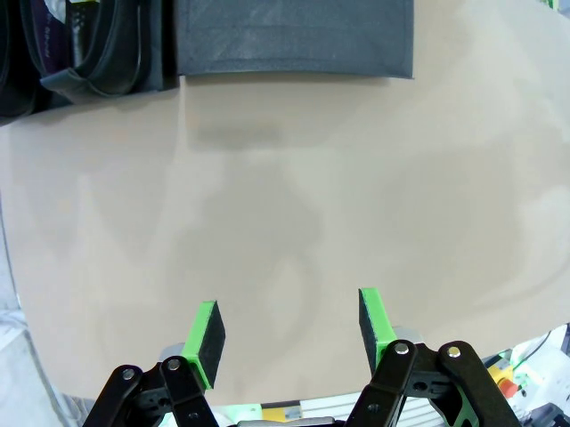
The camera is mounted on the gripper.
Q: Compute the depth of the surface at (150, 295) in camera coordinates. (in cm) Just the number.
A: 33.5
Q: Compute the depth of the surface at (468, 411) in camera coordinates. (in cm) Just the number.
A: 6.8
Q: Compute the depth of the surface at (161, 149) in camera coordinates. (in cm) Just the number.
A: 31.2
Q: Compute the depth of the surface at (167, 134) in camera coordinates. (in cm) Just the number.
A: 31.0
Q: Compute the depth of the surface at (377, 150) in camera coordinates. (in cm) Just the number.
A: 34.0
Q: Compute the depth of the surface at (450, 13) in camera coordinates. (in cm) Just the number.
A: 32.2
